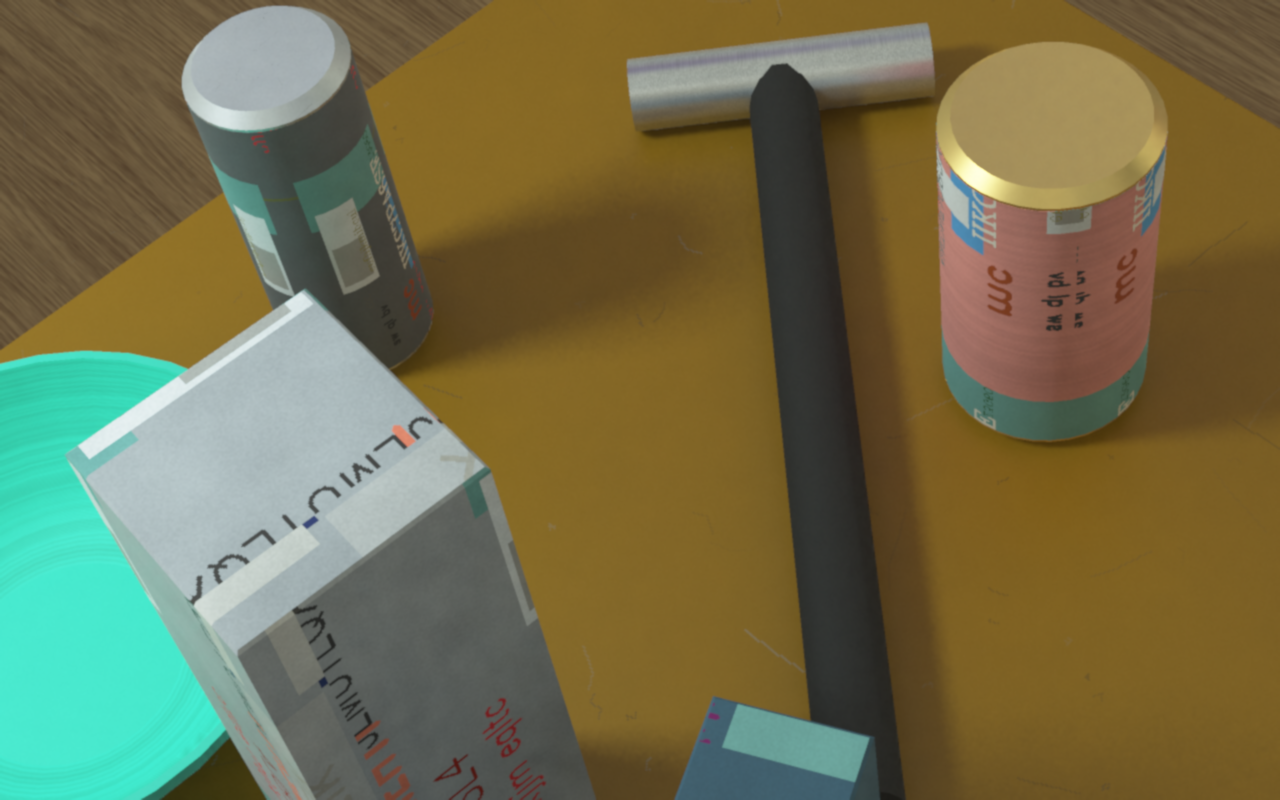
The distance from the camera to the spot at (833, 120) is 0.812 meters.
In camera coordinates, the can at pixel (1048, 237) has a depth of 0.631 meters.
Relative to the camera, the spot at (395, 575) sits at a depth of 0.469 meters.
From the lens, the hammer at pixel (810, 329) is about 0.724 meters away.
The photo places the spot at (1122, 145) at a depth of 0.626 meters.
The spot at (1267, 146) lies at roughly 0.778 meters from the camera.
